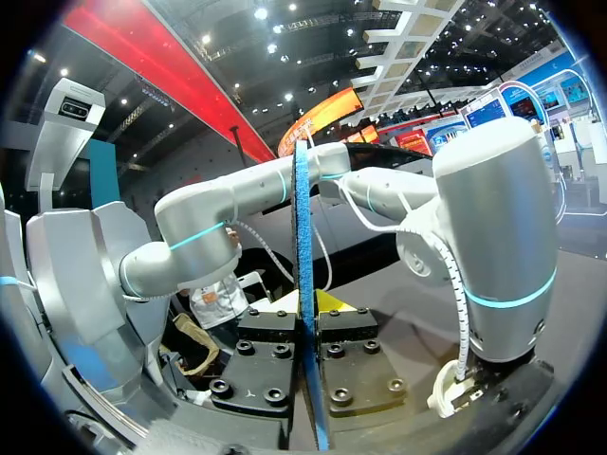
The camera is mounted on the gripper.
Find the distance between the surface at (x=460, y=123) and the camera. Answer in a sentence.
The camera sees the surface at (x=460, y=123) at a depth of 5.50 m.

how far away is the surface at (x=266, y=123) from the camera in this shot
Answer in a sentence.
The image puts the surface at (x=266, y=123) at a depth of 6.67 m.

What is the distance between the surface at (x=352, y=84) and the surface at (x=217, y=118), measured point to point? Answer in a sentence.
In the real scene, the surface at (x=352, y=84) and the surface at (x=217, y=118) are separated by 4.68 m, point to point.

